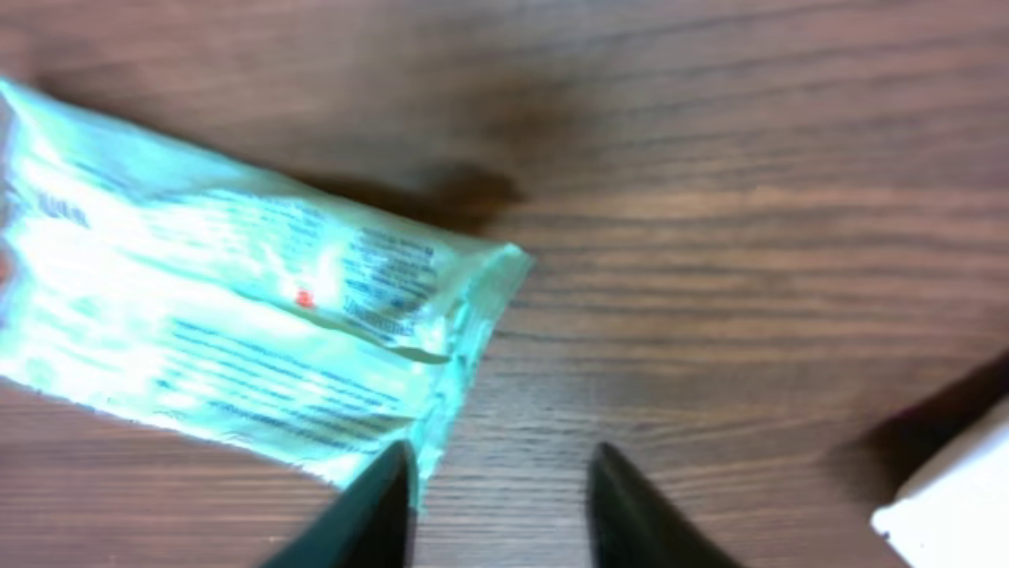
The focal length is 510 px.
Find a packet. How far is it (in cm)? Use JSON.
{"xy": [246, 313], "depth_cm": 12.5}
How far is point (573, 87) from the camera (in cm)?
13.2
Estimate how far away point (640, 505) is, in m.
0.068
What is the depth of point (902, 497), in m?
0.166
